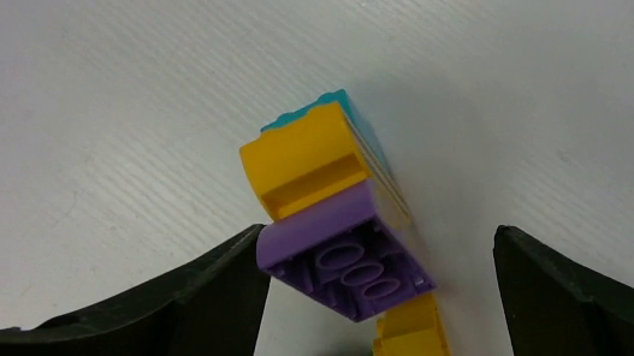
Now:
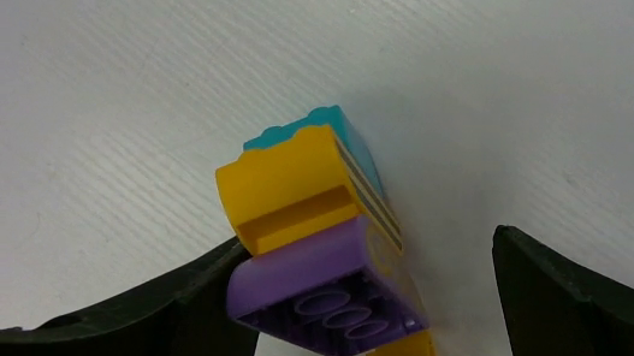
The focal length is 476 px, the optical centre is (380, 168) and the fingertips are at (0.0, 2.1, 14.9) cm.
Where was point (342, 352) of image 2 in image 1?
[359, 311]
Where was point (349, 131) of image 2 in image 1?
[356, 114]
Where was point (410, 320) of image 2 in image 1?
[419, 278]
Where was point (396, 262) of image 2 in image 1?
[404, 224]
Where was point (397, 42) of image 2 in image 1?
[404, 33]
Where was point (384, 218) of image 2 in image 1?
[391, 189]
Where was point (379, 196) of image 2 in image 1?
[386, 171]
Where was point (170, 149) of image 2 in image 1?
[196, 132]
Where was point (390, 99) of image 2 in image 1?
[397, 85]
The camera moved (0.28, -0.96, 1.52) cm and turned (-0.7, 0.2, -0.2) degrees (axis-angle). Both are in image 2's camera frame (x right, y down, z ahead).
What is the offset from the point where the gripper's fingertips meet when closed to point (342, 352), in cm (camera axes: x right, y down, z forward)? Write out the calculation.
In image 1: (359, 311)
Lens distortion: small
Without the rotation = (359, 311) rotated by (0.7, -0.2, 0.2) degrees = (357, 305)
Disparity in y = 305 − 352 = -47 px
Pixels from centre = 305 − 168 = 137 px
Depth = (focal length × move down − pixels from centre × move ahead) ÷ disparity = (476 × (-0.96) − 137 × 1.52) ÷ (-47) = (-456.96 − 208.24) ÷ (-47) = -665.2 ÷ (-47) = 14.2 cm
Right of the camera = (x − centre x) × depth ÷ focal length = (342 − 380) × 14.2 ÷ 476 = -1.1 cm
Down from the camera = (y − centre y) × depth ÷ focal length = (352 − 168) × 14.2 ÷ 476 = 5.5 cm
From the fingertips = (right, down, depth) − fingertips = (-1.1, 5.5, 14.2) − (0.0, 2.1, 14.9) = (-1.1, 3.4, -0.7) cm
Is that point where the fingertips would close? maybe
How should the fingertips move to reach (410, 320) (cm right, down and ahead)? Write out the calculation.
In image 1: (419, 278)
Lens distortion: small
Without the rotation = (419, 278) rotated by (0.7, -0.2, 0.2) degrees = (417, 272)
Disparity in y = 272 − 320 = -48 px
Pixels from centre = 272 − 168 = 104 px
Depth = (focal length × move down − pixels from centre × move ahead) ÷ disparity = (476 × (-0.96) − 104 × 1.52) ÷ (-48) = (-456.96 − 158.08) ÷ (-48) = -615.04 ÷ (-48) = 12.8 cm
Right of the camera = (x − centre x) × depth ÷ focal length = (410 − 380) × 12.8 ÷ 476 = 0.8 cm
Down from the camera = (y − centre y) × depth ÷ focal length = (320 − 168) × 12.8 ÷ 476 = 4.1 cm
From the fingertips = (right, down, depth) − fingertips = (0.8, 4.1, 12.8) − (0.0, 2.1, 14.9) = (0.8, 2.0, -2.1) cm
Is that point where the fingertips would close? maybe
